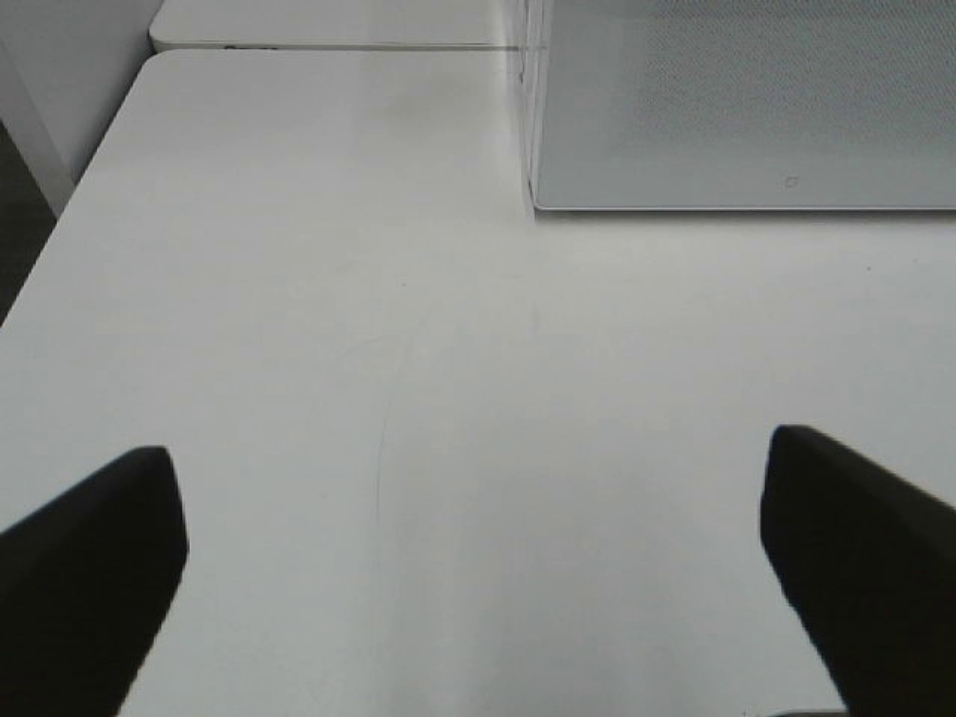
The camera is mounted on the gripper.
With respect to the fingers, the microwave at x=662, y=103 is located on the right.
Measured along the approach axis, the fingertips are short of the microwave by 40.8 cm.
